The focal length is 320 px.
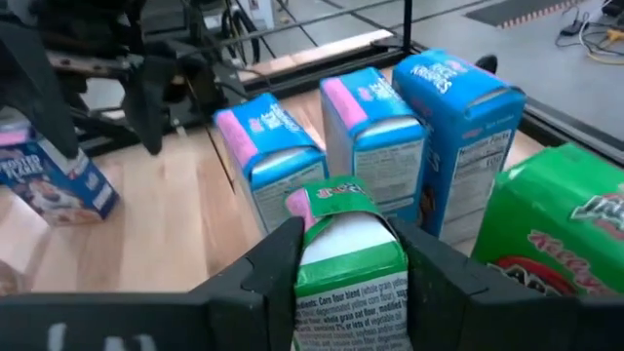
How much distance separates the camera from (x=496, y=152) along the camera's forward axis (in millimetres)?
163

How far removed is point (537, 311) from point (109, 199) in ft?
1.486

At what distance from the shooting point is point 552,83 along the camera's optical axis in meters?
2.013

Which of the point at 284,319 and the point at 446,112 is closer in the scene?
the point at 284,319

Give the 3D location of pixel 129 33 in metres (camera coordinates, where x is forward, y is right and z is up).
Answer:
(0.244, -0.144, 0.112)

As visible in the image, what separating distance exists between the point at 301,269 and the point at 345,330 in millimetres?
19

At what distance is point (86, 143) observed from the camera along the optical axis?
1.603ft

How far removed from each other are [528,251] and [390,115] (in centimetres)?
7.7

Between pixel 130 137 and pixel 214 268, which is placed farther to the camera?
pixel 130 137

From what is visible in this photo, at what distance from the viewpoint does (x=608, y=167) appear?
10.7cm

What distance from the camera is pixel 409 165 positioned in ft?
0.491

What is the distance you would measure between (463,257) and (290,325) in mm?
46

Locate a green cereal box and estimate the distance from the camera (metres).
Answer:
(348, 268), 0.078 metres

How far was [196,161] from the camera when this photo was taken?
0.449m

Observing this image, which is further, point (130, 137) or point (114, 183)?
point (130, 137)

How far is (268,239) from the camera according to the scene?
0.275 ft

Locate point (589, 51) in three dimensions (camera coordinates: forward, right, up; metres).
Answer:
(2.245, 1.970, 0.903)

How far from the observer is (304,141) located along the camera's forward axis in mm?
144
